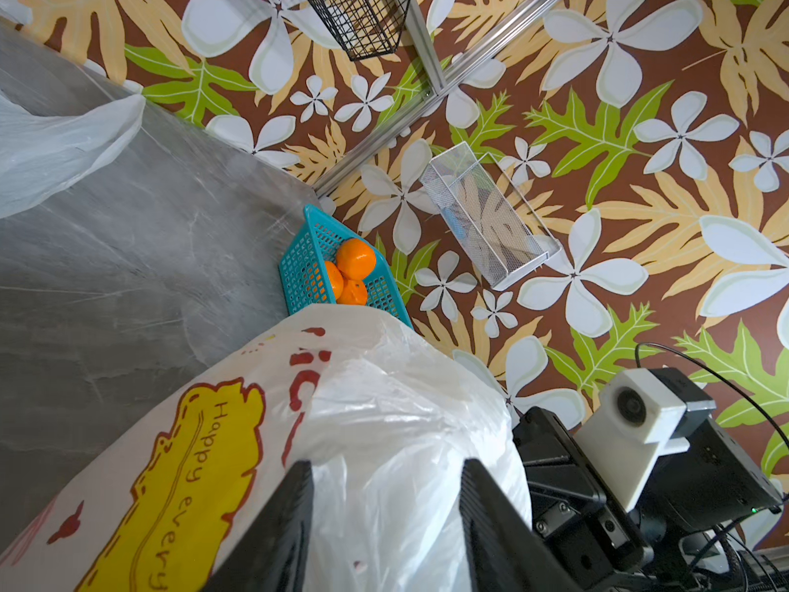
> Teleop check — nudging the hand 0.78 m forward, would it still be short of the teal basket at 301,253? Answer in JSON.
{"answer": false}
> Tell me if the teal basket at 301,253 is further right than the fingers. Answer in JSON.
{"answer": false}
